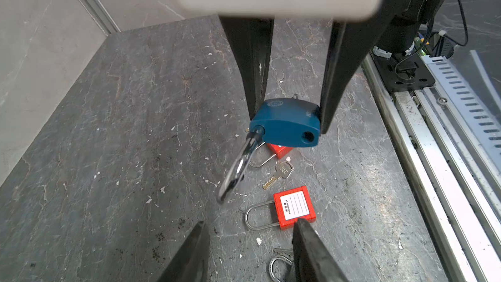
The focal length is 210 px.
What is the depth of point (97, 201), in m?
0.34
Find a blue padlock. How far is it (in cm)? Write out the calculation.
Location: (287, 118)
Opposite edges: (253, 118), (319, 125)
Size in the image = √((319 − 253)² + (125 − 118)²) = 66 px
True size ≈ 3.6 cm
Distance = focal length × true size / size in the image = 210 × 3.6 / 66 = 11.5 cm
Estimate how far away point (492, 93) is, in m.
0.32
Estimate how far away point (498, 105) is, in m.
0.30
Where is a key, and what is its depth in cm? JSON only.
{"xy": [283, 166], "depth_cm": 31.5}
